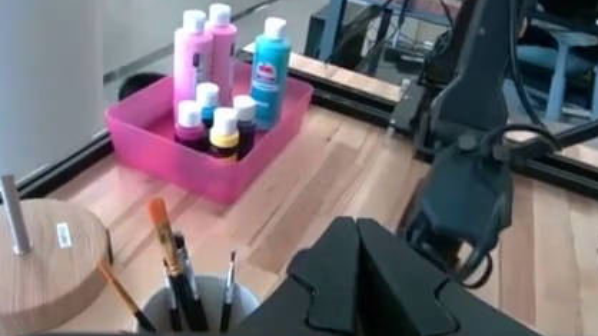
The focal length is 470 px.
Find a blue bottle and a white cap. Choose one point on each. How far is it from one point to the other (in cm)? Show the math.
Blue bottle: pixel (272, 43), depth: about 63.5 cm
White cap: pixel (243, 103), depth: about 55.9 cm
Gap across the image: about 9.7 cm
Depth gap = 63.5 - 55.9 = 7.6 cm
Distance = sqrt(gap across the image^2 + depth gap^2) = sqrt(9.7^2 + 7.6^2) = 12.3 cm
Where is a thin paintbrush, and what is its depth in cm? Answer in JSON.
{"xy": [192, 310], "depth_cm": 31.8}
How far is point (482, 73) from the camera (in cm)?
39.8
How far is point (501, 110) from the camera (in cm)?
39.6
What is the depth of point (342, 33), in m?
2.063
